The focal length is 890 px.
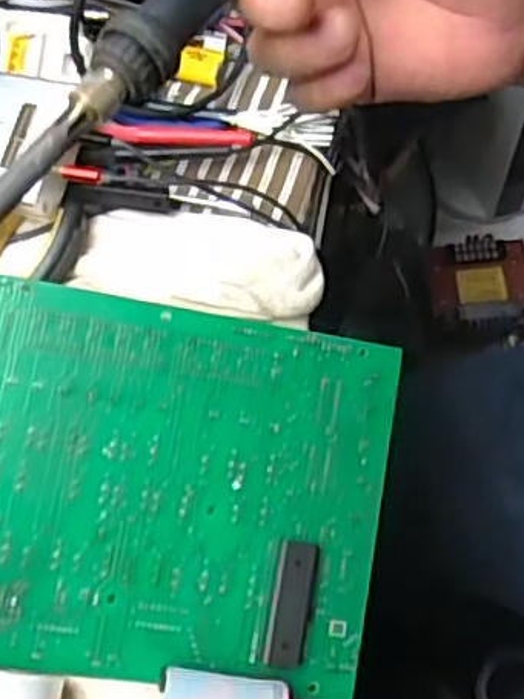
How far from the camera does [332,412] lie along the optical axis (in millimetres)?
425

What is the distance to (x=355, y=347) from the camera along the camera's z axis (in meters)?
0.427

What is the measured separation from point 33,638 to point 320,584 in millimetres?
126

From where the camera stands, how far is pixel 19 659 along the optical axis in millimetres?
399

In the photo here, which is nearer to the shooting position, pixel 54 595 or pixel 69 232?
pixel 54 595

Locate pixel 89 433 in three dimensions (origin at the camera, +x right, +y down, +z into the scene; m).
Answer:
(-0.076, 0.036, 0.405)

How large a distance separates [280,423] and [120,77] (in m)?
0.215

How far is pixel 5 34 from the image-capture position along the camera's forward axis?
48.0 cm

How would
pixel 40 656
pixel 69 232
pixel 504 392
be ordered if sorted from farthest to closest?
pixel 504 392 → pixel 69 232 → pixel 40 656

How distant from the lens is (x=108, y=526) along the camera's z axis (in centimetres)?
40.6

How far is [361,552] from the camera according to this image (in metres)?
0.428

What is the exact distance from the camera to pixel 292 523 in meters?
0.419

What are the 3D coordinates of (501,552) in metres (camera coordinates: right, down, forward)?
(0.156, 0.130, 0.596)

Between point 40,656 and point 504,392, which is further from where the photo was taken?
point 504,392

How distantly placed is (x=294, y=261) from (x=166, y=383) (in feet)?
0.320

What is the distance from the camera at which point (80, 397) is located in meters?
0.405

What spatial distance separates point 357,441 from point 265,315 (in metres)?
0.076

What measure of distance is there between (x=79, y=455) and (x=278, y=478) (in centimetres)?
9.0

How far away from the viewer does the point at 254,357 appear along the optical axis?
1.369 feet

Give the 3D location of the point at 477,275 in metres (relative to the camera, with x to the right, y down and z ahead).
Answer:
(0.255, -0.087, 1.041)

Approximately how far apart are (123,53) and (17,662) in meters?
0.271

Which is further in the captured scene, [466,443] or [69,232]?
[466,443]

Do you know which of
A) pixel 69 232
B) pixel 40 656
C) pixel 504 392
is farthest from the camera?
pixel 504 392
